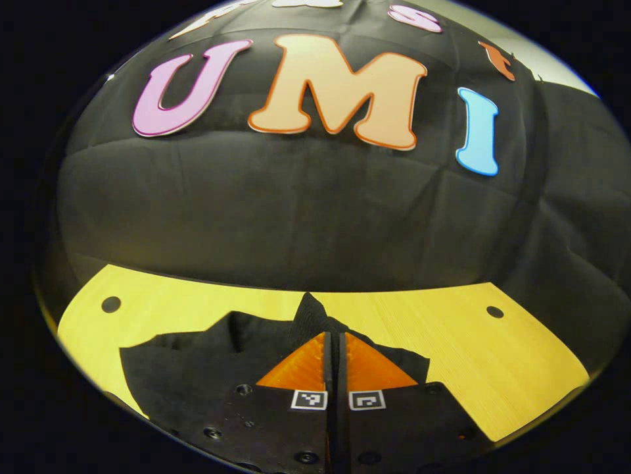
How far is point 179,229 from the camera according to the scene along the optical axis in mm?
369

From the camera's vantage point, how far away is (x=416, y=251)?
0.447 metres

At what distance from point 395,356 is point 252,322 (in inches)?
8.85

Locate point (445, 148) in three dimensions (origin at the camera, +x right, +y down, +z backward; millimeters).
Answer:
(291, -234, -368)

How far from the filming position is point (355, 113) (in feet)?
1.093

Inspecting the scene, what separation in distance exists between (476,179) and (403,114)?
27.0 cm

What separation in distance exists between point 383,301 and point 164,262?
49.3 centimetres

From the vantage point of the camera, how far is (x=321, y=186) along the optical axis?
38.4 centimetres

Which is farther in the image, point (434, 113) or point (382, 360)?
point (434, 113)

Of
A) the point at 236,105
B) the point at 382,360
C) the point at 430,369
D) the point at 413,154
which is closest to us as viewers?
the point at 382,360

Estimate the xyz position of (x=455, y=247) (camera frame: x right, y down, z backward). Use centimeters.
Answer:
(36.4, 3.0, -45.5)

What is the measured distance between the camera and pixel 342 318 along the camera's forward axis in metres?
0.335

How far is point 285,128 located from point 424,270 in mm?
484

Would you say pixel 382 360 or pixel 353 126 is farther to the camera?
pixel 353 126

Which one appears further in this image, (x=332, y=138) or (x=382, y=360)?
(x=332, y=138)

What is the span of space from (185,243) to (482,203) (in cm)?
73.5

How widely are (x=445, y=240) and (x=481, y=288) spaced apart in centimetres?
21.6

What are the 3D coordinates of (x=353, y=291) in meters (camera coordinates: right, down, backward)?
(0.086, 0.144, -0.466)

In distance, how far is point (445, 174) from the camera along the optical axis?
38.9 cm

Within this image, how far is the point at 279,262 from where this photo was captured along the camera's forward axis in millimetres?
424

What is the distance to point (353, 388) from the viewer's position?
6.9 centimetres

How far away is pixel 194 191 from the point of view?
0.352 m

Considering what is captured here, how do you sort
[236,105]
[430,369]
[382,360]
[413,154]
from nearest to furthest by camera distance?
[382,360], [430,369], [236,105], [413,154]
